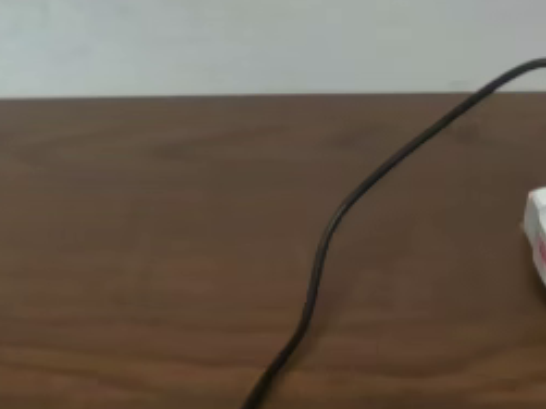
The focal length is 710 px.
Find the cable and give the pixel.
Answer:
[316,264]

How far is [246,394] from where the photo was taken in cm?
32.2

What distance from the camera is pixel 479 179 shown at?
47.6 centimetres

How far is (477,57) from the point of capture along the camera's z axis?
1.905ft

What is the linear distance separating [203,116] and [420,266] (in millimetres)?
257

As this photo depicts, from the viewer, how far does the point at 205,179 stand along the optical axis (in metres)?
0.494

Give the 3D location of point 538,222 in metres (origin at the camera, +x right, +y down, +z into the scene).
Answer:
(0.133, 0.009, 0.348)

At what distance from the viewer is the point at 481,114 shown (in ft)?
1.856

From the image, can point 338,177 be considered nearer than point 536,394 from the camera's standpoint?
No

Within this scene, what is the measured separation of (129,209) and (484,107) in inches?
11.93

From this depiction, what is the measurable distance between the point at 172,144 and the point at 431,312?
0.260 m

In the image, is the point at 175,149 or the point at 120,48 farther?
the point at 120,48

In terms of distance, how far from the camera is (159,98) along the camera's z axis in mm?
619

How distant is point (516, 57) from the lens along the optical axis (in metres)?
0.578

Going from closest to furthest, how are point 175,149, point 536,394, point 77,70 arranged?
point 536,394 → point 175,149 → point 77,70

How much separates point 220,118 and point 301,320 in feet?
0.858

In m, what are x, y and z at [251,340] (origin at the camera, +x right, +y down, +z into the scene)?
(-0.010, 0.067, 0.352)

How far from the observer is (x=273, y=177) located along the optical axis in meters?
0.492
